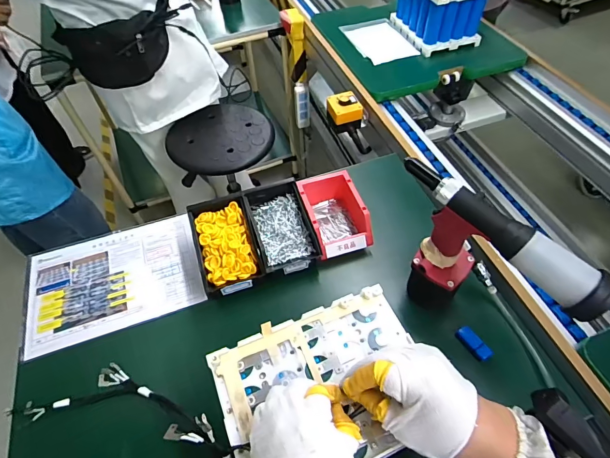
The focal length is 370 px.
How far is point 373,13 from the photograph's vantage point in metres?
1.179

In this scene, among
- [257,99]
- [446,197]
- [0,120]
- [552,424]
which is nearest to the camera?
[552,424]

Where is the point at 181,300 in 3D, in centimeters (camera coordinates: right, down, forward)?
(-21.6, 12.6, 65.3)

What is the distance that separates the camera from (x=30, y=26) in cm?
157.9

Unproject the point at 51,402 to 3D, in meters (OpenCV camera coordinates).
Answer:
(-0.380, 0.259, 0.564)

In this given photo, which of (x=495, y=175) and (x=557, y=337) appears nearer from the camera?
(x=557, y=337)

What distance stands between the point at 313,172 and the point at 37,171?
101.7 cm

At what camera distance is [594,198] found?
5.141 feet

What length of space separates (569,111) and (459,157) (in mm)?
456

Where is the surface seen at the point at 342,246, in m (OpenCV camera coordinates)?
(0.070, 0.032, 0.679)

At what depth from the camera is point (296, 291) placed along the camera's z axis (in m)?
0.675

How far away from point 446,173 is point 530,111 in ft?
1.337

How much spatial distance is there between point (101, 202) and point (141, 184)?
345 millimetres

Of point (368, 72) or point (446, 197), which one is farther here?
point (368, 72)

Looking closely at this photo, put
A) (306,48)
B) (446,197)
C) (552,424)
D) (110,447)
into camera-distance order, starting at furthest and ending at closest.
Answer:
1. (306,48)
2. (110,447)
3. (446,197)
4. (552,424)

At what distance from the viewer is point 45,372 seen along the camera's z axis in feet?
1.935

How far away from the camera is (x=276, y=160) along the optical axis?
175.0cm

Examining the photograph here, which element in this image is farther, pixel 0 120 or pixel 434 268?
pixel 0 120

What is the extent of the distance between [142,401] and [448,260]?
1.641ft

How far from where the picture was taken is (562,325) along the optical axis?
0.589m

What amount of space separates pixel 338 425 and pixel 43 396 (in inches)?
18.86

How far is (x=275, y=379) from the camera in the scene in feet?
1.431

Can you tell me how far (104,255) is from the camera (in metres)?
0.722
